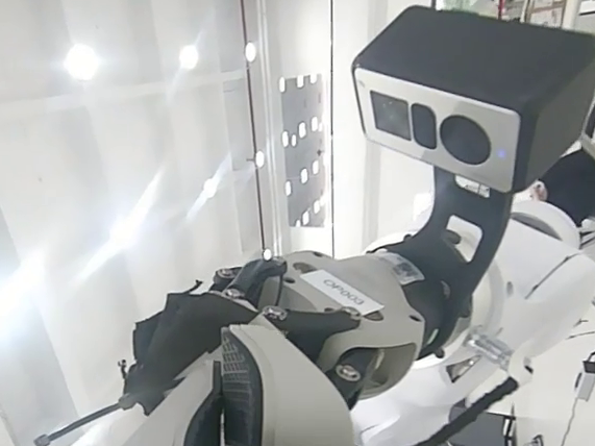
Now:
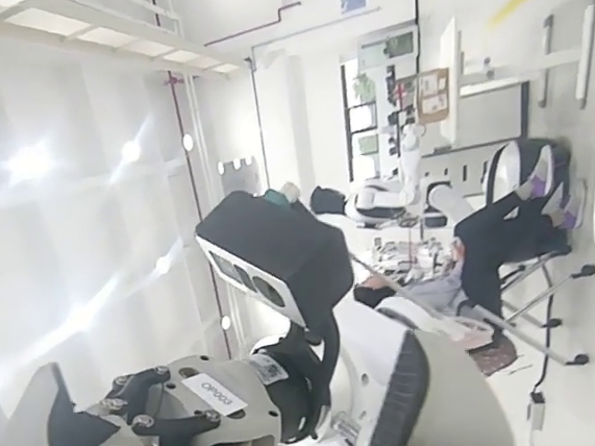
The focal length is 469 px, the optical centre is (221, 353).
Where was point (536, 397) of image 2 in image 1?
[589, 366]
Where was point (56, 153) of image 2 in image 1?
[110, 53]
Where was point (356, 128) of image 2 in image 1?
hidden
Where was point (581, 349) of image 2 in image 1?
out of view
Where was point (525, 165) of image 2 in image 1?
out of view
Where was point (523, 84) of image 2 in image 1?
out of view
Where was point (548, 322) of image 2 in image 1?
out of view
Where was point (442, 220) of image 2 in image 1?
hidden
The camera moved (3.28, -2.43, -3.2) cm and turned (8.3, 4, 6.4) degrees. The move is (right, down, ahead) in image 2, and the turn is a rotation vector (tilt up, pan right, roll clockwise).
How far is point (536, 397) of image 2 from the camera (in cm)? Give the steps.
In image 1: (589, 366)
Lens distortion: small
Without the rotation = (589, 366) rotated by (-8.3, -4, -6.4) degrees = (544, 394)
Disparity in x = 544 - 536 = 8 px, too small to triangulate
Depth by eye ~ 322.5 cm
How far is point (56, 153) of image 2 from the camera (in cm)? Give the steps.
In image 1: (110, 53)
Lens distortion: small
Without the rotation = (110, 53) rotated by (-8.3, -4, -6.4) degrees = (57, 151)
Disparity in y = 151 - 153 = -2 px, too small to triangulate
Depth by eye ~ 596.3 cm
